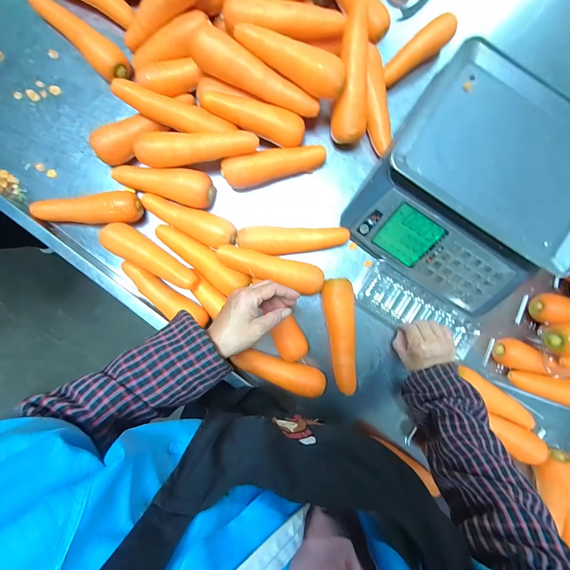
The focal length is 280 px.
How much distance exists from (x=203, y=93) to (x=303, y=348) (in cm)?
45.6

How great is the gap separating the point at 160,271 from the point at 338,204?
0.377 metres

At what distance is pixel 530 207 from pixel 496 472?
389mm

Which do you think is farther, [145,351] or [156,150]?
[156,150]

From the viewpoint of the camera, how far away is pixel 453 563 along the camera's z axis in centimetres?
19.1

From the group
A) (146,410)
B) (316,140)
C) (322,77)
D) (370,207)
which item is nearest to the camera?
(146,410)

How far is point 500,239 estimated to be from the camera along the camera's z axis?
0.444m

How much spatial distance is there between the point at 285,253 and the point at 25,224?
1.502 ft

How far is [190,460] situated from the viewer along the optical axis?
21.5 centimetres

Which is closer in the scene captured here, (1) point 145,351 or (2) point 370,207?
(1) point 145,351

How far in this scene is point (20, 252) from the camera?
54.97 inches

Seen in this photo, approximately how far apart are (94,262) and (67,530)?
0.474 m

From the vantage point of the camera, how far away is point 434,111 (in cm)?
43.7

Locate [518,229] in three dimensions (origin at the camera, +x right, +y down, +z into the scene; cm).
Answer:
(37.1, -8.9, 44.4)

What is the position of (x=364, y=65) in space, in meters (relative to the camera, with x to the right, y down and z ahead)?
(0.134, -0.369, 0.469)

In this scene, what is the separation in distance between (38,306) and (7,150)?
132.3 cm

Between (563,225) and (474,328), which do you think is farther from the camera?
(474,328)

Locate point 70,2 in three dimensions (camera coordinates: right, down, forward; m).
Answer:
(-0.391, -0.516, 0.509)

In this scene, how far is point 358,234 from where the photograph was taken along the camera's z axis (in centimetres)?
51.2

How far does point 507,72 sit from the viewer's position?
435mm

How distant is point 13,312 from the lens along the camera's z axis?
4.808ft

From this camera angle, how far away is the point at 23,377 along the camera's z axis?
1500 millimetres

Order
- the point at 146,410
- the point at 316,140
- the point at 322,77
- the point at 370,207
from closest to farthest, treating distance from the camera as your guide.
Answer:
the point at 146,410 → the point at 322,77 → the point at 370,207 → the point at 316,140
